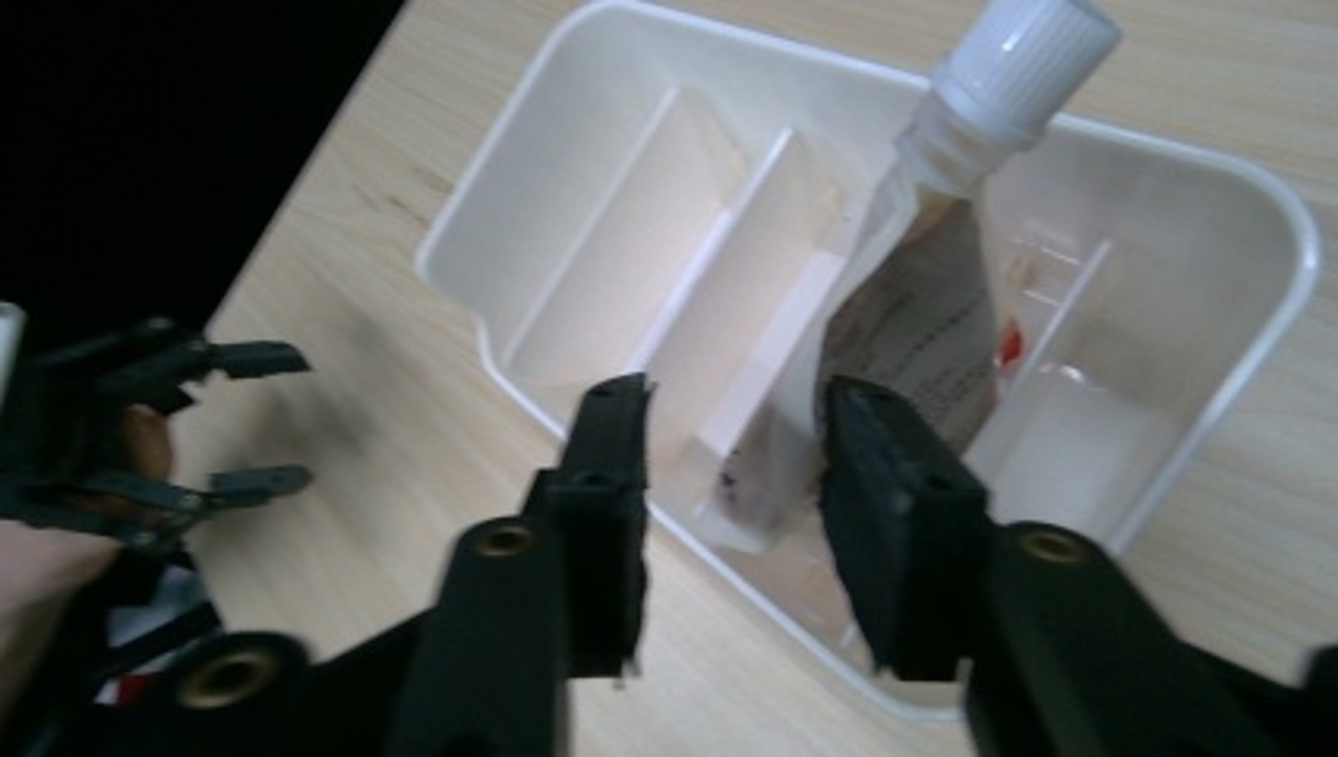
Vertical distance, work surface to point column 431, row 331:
0.000 m
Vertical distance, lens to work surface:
0.250 m
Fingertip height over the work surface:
0.150 m
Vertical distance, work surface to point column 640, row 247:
0.032 m
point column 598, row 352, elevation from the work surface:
0.020 m
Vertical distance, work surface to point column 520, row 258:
0.058 m
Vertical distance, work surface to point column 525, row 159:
0.076 m
